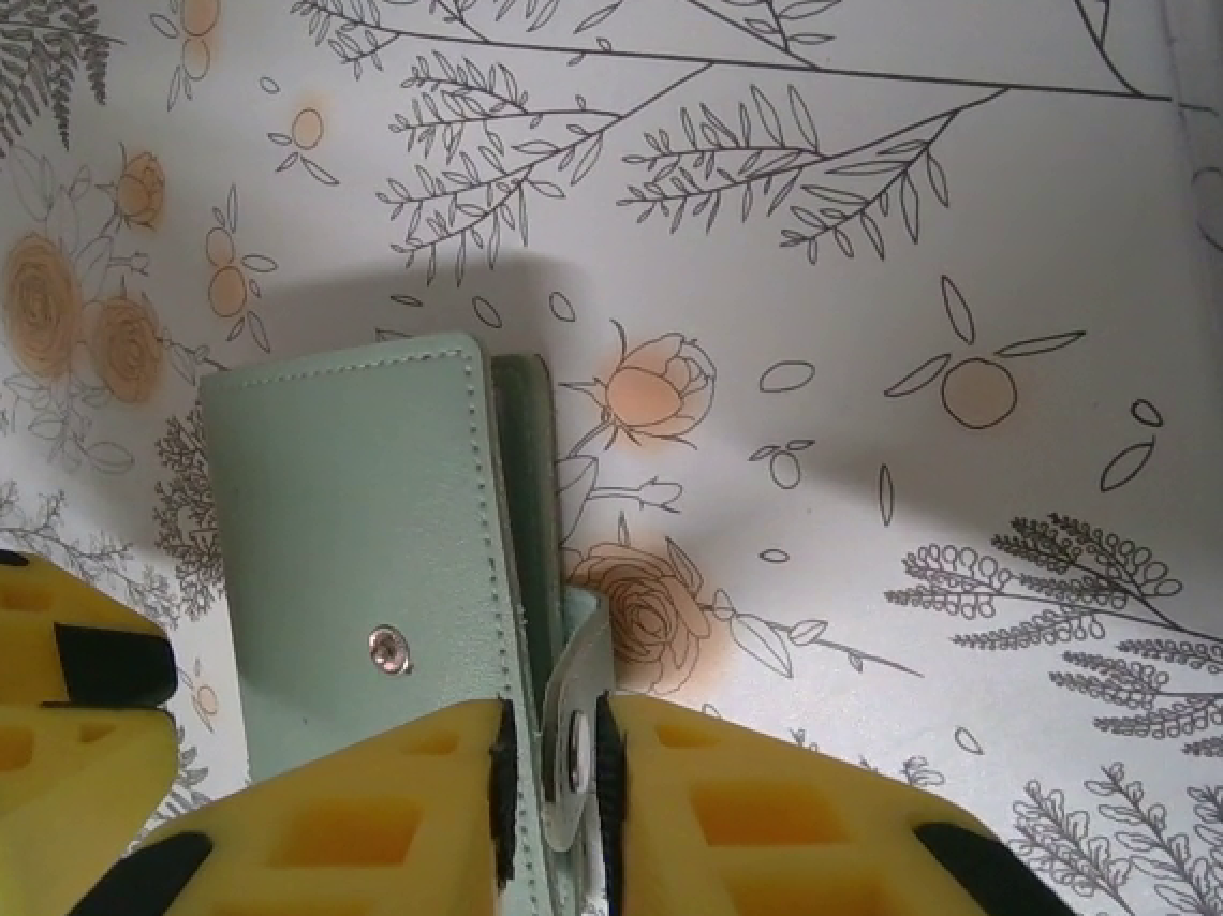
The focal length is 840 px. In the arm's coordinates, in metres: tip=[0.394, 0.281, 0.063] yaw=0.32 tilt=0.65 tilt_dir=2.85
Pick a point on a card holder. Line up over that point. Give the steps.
Card holder: pixel (385, 470)
Where the gripper would land: (714, 614)
Offset right in the picture: about -0.049 m
Offset up in the picture: about 0.024 m
Picture right, in the arm's axes = (cos(yaw), sin(yaw)) = (cos(0.32), sin(0.32)) = (0.949, 0.315)
Picture up, in the arm's axes = (-sin(yaw), cos(yaw)) = (-0.315, 0.949)
Move = offset right * picture right + offset up * picture up = -0.049 * (0.949, 0.315) + 0.024 * (-0.315, 0.949) = (-0.054, 0.007) m
Target = tip + move = (0.394, 0.281) + (-0.054, 0.007) = (0.340, 0.288) m
Distance to move = sqrt((-0.054)^2 + 0.007^2) = 0.054 m
Lined up already (within 0.02 m)? 0.054 >= 0.02, so no
